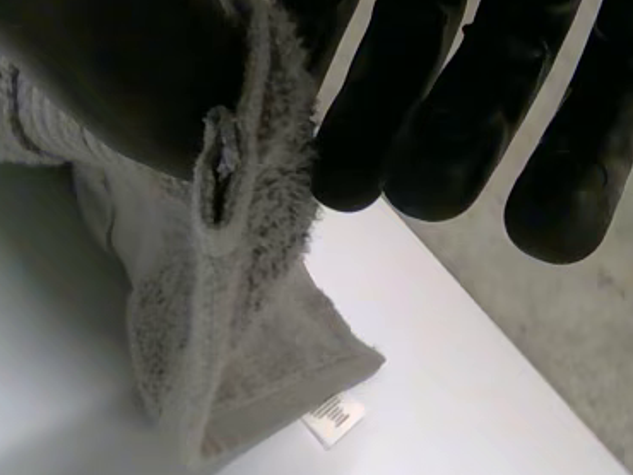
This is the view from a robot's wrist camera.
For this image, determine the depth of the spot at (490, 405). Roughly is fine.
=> 0.54 meters
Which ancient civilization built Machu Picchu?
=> The Inca
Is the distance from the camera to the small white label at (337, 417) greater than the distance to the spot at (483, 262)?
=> no
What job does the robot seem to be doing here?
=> Handling a cloth
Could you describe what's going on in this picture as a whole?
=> A black robotic hand with rounded fingers reaches in from the top, with a grey, fuzzy cloth hanging beside it. The cloth has a hem, a small loop and a printed tag, and it is over a smooth white surface. A speckled grey floor shows beyond the edge of that surface.
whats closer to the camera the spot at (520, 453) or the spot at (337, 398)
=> the spot at (337, 398)
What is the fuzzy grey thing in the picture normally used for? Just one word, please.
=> Drying
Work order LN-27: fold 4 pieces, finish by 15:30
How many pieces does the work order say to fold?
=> 4 pieces
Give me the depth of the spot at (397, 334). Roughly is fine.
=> 0.53 meters
